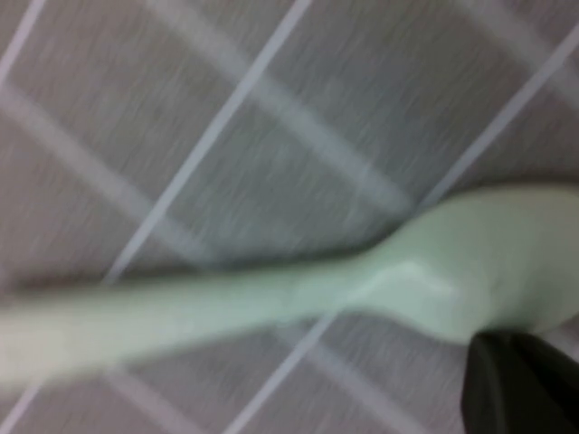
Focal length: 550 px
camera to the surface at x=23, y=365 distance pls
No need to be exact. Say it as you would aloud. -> One hundred forty-one millimetres.
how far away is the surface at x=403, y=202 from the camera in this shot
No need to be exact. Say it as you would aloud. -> One hundred twenty-eight millimetres.
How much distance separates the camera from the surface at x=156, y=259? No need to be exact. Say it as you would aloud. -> One hundred thirty-eight millimetres.
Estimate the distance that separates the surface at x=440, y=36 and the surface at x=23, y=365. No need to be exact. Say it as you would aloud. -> One hundred twenty-eight millimetres.
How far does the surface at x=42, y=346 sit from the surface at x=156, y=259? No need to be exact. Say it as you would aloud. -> Thirty-six millimetres.
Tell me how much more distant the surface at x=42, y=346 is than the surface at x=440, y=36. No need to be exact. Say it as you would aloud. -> Twenty millimetres.
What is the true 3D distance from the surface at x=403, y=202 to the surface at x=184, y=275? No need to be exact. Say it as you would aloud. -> Fifty-seven millimetres.
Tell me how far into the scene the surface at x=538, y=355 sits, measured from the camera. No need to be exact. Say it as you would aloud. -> One hundred four millimetres.
